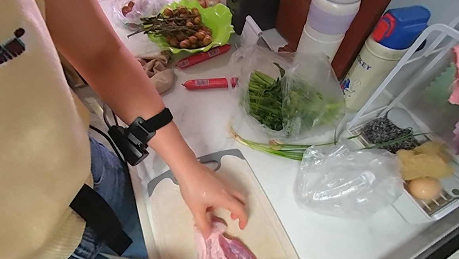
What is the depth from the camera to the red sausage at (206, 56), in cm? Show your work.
Edge pixels: (176, 66), (230, 45)
Real span parallel to the image plane ≈ 16.5 cm
Apparent span = sqrt((230 - 176)^2 + (66 - 45)^2) = 58 px
Focal length ≈ 230 px
Distance from the camera = focal length * real span / apparent span = 230 * 16.5 / 58 = 65.4 cm
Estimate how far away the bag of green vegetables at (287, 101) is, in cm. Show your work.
Edge pixels: (235, 94), (343, 95)
Real span parallel to the image plane ≈ 24.0 cm
Apparent span = sqrt((343 - 235)^2 + (95 - 94)^2) = 108 px
Distance from the camera = focal length * real span / apparent span = 230 * 24.0 / 108 = 51.1 cm
